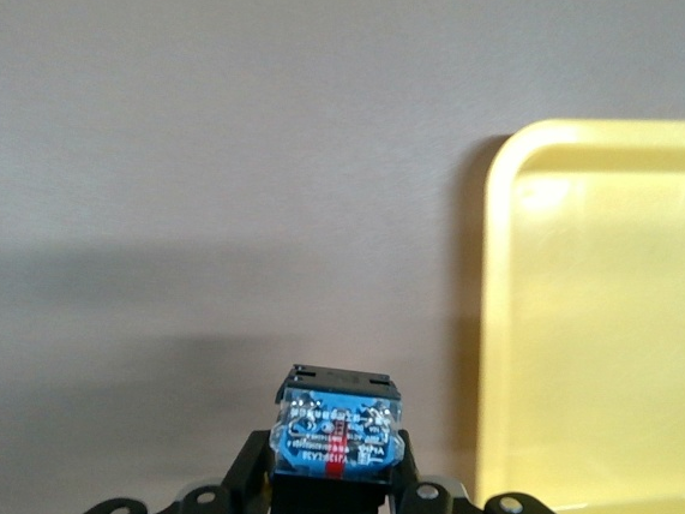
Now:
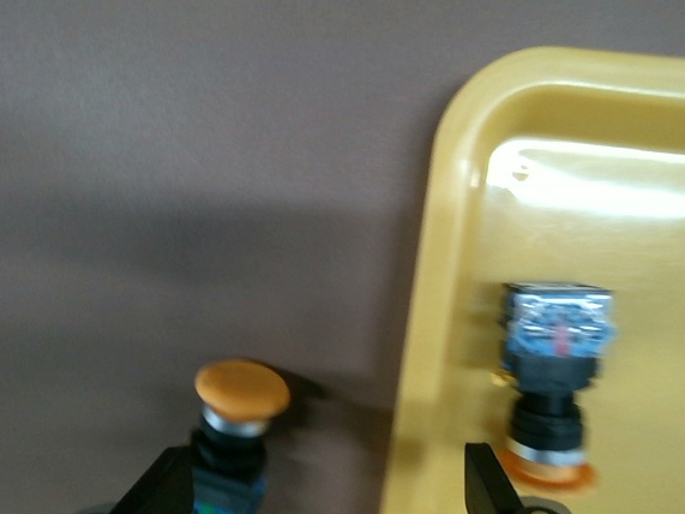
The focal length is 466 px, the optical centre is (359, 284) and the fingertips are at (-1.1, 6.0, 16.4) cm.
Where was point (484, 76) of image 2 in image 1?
[513, 140]
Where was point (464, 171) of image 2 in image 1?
[508, 203]
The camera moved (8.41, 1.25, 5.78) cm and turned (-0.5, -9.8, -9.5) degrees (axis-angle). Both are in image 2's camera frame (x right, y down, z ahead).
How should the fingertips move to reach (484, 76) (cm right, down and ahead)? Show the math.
In image 1: (513, 140)
Lens distortion: small
Corrected for the turn = (513, 140) rotated by (0.5, 9.8, 9.5) degrees = (633, 160)
Parallax in x = 633 - 484 = 149 px
Pixels from centre = 633 - 359 = 274 px
Depth = (focal length · move right - pixels from centre · move ahead) / parallax = (466 · 8.41 - 274 · 5.78) / 149 = (3919.06 - 1583.72) / 149 = 2335.34 / 149 = 15.7 cm
Right of the camera = (x - centre x) · depth / focal length = (484 - 359) · 15.7 / 466 = 4.2 cm
Down from the camera = (y - centre y) · depth / focal length = (76 - 284) · 15.7 / 466 = -7.0 cm
Offset = (right, down, depth) - fingertips = (4.2, -7.0, 15.7) - (-1.1, 6.0, 16.4) = (5.3, -13.0, -0.7) cm
Would closing now pinch that exact spot? no
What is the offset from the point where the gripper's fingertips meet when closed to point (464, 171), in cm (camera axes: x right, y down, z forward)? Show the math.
In image 1: (508, 203)
Lens distortion: small
Corrected for the turn = (508, 203) rotated by (0.5, 9.8, 9.5) degrees = (615, 227)
Parallax in x = 615 - 464 = 151 px
Pixels from centre = 615 - 359 = 256 px
Depth = (focal length · move right - pixels from centre · move ahead) / parallax = (466 · 8.41 - 256 · 5.78) / 151 = (3919.06 - 1479.68) / 151 = 2439.38 / 151 = 16.2 cm
Right of the camera = (x - centre x) · depth / focal length = (464 - 359) · 16.2 / 466 = 3.7 cm
Down from the camera = (y - centre y) · depth / focal length = (171 - 284) · 16.2 / 466 = -3.9 cm
Offset = (right, down, depth) - fingertips = (3.7, -3.9, 16.2) - (-1.1, 6.0, 16.4) = (4.8, -9.9, -0.2) cm
Would closing now pinch that exact spot? no
